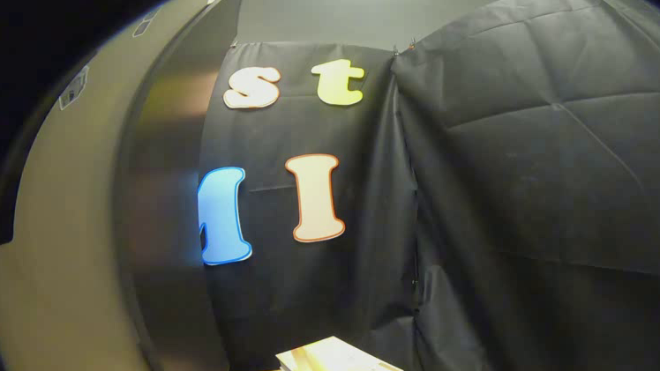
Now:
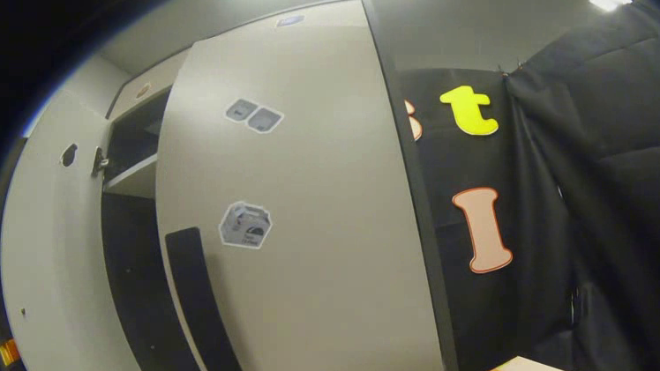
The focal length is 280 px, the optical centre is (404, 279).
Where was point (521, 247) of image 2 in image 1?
[362, 220]
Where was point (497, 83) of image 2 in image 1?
[384, 61]
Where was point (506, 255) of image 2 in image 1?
[338, 226]
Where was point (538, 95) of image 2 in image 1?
[415, 70]
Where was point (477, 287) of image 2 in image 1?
[299, 258]
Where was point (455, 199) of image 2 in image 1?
[288, 163]
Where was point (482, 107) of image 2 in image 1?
[352, 80]
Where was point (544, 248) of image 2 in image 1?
[386, 223]
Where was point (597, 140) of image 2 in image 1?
[454, 108]
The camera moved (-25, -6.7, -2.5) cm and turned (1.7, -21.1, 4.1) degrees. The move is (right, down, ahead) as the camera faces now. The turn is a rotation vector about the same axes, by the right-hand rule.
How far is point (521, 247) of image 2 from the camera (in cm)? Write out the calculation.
Same point in image 1: (362, 220)
Lens distortion: too large to triangulate
Depth by eye ≈ 93.6 cm
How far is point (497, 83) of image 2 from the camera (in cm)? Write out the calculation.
Same point in image 1: (384, 61)
Lens distortion: too large to triangulate
Depth by eye ≈ 87.8 cm
